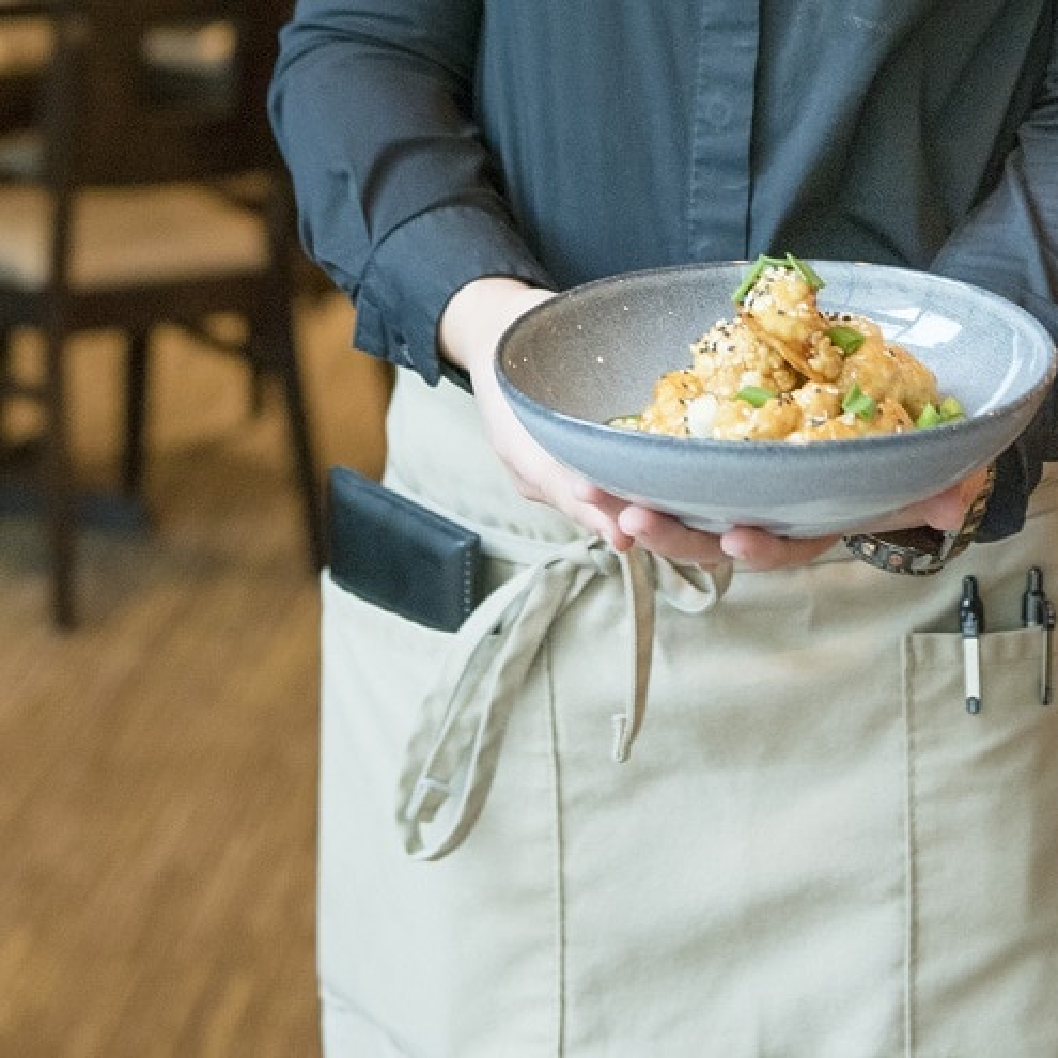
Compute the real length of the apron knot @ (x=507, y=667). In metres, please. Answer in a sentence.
The longest side of the apron knot @ (x=507, y=667) is approximately 0.178 m.
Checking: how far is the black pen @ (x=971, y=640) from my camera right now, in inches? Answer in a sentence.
The black pen @ (x=971, y=640) is at a depth of 58.4 in.
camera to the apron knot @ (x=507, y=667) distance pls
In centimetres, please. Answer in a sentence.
The z-distance from the camera to the apron knot @ (x=507, y=667) is 149.9 cm.
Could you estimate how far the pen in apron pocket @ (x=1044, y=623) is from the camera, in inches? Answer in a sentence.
The distance from the camera to the pen in apron pocket @ (x=1044, y=623) is 59.1 in.
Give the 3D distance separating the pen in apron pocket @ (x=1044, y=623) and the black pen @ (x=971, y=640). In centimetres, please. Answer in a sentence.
From the pen in apron pocket @ (x=1044, y=623) to the black pen @ (x=971, y=640) it is 4.1 cm.
